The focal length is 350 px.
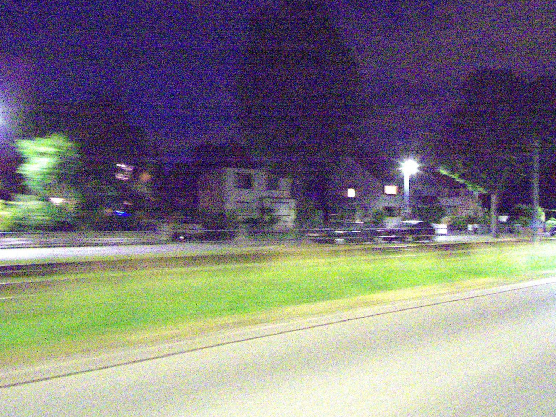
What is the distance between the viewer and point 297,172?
58.8 feet

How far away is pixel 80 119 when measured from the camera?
1796cm

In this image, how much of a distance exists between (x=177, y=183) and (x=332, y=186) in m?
34.7

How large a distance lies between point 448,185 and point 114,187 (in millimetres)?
47020

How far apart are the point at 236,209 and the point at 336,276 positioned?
93.9 ft

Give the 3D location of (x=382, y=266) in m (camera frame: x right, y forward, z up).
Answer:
(2.16, 7.37, -1.16)

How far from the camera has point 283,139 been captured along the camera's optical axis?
58.1ft

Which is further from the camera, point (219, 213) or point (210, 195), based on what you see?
point (210, 195)

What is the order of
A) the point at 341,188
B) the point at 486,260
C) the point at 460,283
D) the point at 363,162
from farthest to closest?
1. the point at 341,188
2. the point at 363,162
3. the point at 486,260
4. the point at 460,283

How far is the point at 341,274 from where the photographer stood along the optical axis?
6.52 metres

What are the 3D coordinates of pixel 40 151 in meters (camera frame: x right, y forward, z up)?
(-13.25, 18.79, 3.08)

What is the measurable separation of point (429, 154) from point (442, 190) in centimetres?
2268

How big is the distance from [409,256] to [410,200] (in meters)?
41.5

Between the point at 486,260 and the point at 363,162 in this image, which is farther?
the point at 363,162

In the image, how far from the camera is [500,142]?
26.2 meters

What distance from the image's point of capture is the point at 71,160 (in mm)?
18405

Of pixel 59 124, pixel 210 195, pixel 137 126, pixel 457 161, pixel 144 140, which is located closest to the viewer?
pixel 59 124

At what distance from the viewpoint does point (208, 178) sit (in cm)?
3633

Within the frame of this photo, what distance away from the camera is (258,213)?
35554 mm

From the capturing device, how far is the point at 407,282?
7066mm

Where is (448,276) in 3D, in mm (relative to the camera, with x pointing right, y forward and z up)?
(3737, 7854, -1436)

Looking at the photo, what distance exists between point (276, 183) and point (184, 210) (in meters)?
10.4

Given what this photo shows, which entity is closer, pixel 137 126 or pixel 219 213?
pixel 137 126
